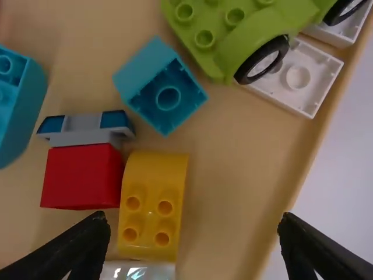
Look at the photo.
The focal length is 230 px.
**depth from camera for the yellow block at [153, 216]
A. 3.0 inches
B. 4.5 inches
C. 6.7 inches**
B

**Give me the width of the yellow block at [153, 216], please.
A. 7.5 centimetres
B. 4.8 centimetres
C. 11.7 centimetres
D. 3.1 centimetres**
D

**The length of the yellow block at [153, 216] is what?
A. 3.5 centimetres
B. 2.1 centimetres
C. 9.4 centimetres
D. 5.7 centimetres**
D

